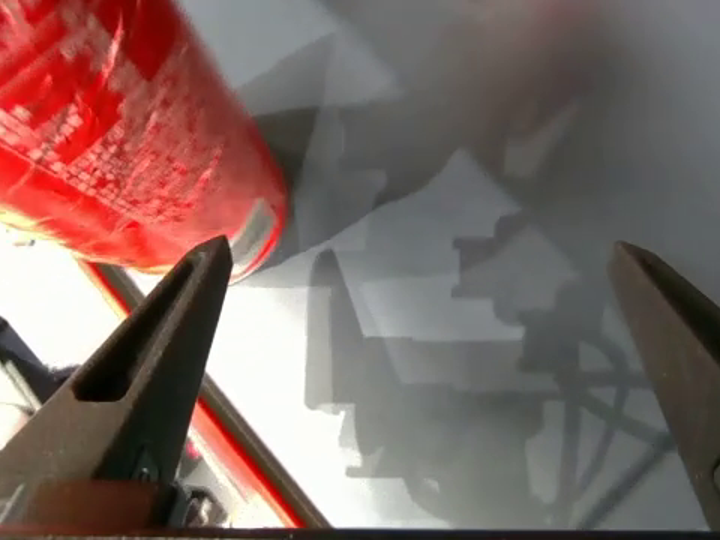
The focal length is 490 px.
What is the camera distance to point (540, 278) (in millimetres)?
198

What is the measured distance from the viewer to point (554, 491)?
0.599 ft

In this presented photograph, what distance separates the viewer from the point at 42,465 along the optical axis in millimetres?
66

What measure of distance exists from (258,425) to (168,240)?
0.085 metres

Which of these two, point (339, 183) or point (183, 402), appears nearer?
point (183, 402)

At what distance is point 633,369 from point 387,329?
101 mm

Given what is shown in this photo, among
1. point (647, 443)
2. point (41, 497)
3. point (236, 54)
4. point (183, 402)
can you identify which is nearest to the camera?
point (41, 497)

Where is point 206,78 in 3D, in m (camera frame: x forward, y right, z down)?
(0.121, -0.037, -0.046)

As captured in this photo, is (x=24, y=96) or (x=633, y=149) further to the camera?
(x=633, y=149)

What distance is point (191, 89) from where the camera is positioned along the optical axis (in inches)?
4.44

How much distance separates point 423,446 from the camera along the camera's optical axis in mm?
185

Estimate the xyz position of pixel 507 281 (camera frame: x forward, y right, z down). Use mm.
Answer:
(198, 61, 5)

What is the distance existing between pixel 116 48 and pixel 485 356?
6.19 inches

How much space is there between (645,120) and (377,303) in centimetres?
14.7

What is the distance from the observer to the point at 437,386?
18.9 cm

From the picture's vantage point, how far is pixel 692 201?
0.673 feet

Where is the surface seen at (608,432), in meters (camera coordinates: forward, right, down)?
(0.187, 0.098, 0.064)

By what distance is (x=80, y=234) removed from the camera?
11.4cm

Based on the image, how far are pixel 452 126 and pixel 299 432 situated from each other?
0.140 metres

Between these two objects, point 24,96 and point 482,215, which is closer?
point 24,96

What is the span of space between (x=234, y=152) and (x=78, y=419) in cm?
9.1

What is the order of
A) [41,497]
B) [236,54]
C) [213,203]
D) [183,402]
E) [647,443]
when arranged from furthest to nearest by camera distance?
[236,54] → [647,443] → [213,203] → [183,402] → [41,497]

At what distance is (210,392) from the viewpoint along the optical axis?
192 millimetres
